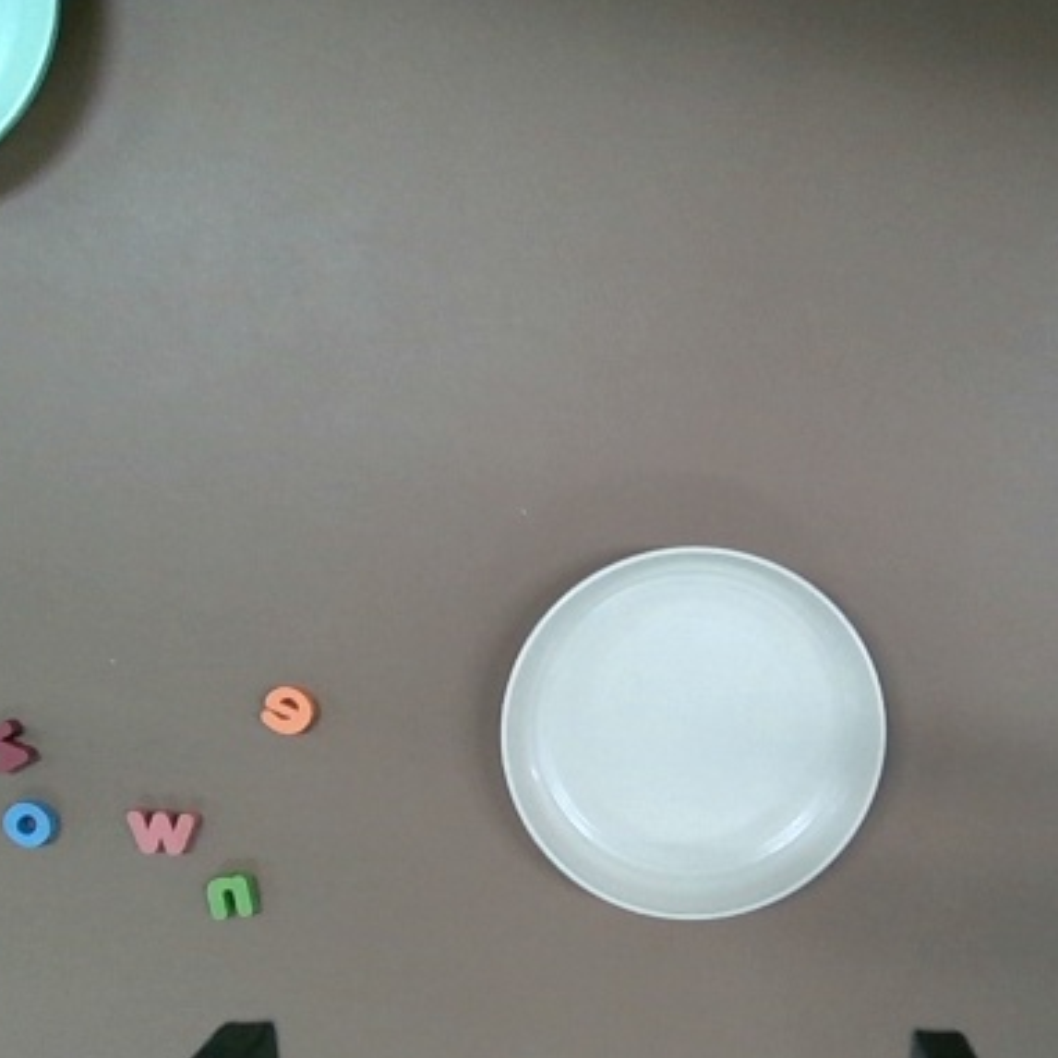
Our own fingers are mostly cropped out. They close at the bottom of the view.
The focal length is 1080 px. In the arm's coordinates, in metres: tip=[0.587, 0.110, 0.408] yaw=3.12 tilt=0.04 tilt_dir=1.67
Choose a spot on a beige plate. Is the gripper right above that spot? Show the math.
Beige plate: pixel (693, 729)
Where the gripper would land: (642, 659)
Gap right in the image: about 0.026 m
Gap up in the image: about -0.039 m
Image right, in the arm's axes = (cos(yaw), sin(yaw)) = (cos(3.12), sin(3.12)) = (-1.000, 0.022)
Image up, in the arm's axes = (-sin(yaw), cos(yaw)) = (-0.022, -1.000)
Move = gap right * image right + gap up * image up = 0.026 * (-1.000, 0.022) + (-0.039) * (-0.022, -1.000) = (-0.025, 0.040) m
Target = tip + move = (0.587, 0.110) + (-0.025, 0.040) = (0.562, 0.150) m
Distance to move = sqrt((-0.025)^2 + 0.040^2) = 0.047 m
Lined up (within 0.02 m)? 0.047 >= 0.02, so no
